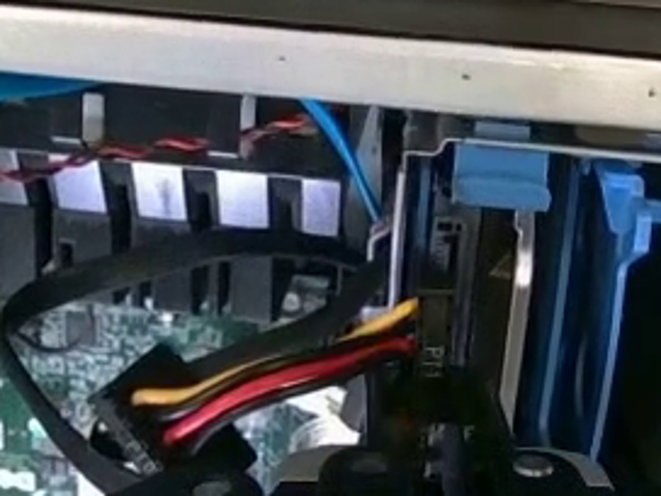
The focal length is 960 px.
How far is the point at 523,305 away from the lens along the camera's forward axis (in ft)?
0.588

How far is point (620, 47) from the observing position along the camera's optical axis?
0.140 m

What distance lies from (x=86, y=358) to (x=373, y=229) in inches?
6.78

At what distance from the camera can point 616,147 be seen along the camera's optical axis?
0.161m

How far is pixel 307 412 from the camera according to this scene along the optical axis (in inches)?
11.26

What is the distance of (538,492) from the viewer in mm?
103

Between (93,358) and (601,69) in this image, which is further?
(93,358)

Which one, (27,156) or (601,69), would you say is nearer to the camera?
(601,69)

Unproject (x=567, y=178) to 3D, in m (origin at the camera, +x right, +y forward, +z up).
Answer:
(0.050, 0.202, 0.015)

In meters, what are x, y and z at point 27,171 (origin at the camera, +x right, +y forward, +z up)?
(-0.063, 0.200, 0.016)

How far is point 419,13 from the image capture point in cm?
14.1

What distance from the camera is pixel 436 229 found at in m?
0.174

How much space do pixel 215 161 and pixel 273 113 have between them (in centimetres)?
1.9

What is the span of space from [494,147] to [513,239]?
1.9cm

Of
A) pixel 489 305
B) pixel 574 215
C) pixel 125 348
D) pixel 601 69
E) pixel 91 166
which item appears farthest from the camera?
pixel 125 348

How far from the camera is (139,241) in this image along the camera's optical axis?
0.247 metres

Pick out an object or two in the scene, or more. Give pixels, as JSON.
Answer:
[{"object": "cables", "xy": [273, 378]}]

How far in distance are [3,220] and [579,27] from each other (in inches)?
6.41
